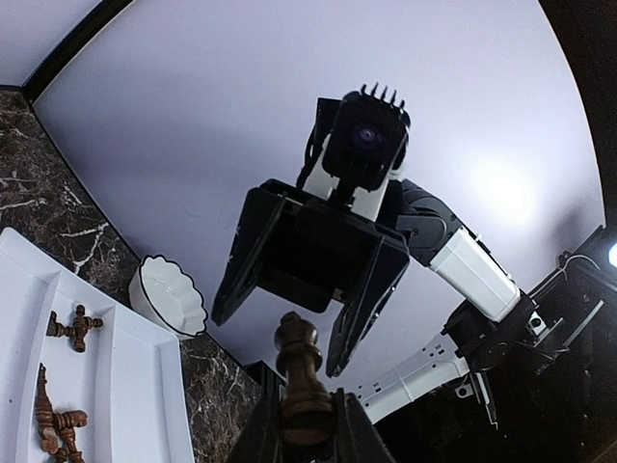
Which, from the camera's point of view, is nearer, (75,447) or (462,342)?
(75,447)

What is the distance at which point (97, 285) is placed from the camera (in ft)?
1.238

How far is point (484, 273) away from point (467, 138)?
0.333 m

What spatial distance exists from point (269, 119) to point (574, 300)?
807mm

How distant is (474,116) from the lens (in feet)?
1.779

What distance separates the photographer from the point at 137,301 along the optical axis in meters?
0.403

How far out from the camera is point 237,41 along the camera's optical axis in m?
0.483

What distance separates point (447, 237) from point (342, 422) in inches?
10.56

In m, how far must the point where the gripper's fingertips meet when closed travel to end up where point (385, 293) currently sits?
0.089

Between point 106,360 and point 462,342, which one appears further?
point 462,342

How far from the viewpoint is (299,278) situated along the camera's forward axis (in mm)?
212

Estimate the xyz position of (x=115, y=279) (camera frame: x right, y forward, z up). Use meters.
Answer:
(-0.265, 0.420, -0.066)

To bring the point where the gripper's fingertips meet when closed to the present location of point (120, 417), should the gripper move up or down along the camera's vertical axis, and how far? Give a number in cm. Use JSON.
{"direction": "down", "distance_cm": 14.1}

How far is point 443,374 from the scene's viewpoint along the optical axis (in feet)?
1.315

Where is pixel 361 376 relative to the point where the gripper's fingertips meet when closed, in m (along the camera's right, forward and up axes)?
(0.139, 0.619, -0.279)

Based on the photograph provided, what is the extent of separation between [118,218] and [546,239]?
0.926 metres

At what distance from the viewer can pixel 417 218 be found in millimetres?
282

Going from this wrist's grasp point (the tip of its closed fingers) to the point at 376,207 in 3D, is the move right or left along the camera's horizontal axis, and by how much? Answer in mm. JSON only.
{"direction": "right", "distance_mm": 46}

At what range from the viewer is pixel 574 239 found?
0.645 metres

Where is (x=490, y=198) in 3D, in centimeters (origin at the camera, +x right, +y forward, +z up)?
(38.6, 59.5, 7.0)

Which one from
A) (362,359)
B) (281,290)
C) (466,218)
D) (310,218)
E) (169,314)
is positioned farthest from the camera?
(362,359)

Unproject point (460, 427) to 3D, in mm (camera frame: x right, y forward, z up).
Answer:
(1629, 2693, -1980)

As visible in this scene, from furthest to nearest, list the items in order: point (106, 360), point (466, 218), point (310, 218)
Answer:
point (466, 218) → point (106, 360) → point (310, 218)

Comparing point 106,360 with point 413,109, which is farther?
point 413,109

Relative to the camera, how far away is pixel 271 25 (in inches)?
18.82

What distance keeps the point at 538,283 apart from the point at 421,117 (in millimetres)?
519

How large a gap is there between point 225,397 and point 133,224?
0.346 meters
